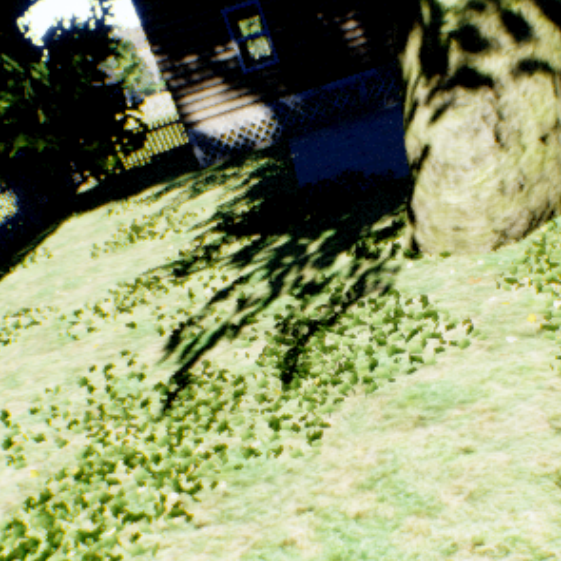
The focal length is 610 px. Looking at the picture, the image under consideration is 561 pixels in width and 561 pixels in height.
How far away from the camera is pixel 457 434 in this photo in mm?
3800

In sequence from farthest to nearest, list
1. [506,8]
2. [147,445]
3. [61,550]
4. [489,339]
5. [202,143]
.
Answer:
[202,143] > [506,8] > [147,445] > [489,339] > [61,550]

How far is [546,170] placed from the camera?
6333 millimetres

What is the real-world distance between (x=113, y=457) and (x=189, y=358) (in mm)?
1534

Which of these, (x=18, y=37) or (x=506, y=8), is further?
(x=18, y=37)

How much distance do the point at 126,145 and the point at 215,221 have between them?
726cm

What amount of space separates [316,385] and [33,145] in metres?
13.3

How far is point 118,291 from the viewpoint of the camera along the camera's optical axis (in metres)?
9.56

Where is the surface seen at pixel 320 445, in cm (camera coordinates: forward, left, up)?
(424, -30, -119)

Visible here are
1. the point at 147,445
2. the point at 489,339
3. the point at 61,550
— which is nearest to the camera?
the point at 61,550

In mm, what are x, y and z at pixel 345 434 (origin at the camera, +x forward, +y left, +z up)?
(4259, -476, -1117)

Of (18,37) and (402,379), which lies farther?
(18,37)

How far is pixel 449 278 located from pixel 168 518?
3535mm

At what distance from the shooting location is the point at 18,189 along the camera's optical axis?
17.8 m

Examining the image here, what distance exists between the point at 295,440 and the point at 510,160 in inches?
148

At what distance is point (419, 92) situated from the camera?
672 cm

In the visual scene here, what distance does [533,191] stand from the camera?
20.5 feet

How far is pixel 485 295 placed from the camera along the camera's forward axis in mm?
5418

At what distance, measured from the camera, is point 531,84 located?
6.27 meters

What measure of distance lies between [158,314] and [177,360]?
166cm

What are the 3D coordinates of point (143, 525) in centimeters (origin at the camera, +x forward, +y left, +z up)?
(406, 89, -165)

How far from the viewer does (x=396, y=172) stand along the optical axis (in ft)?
35.1

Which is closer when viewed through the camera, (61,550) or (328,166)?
(61,550)
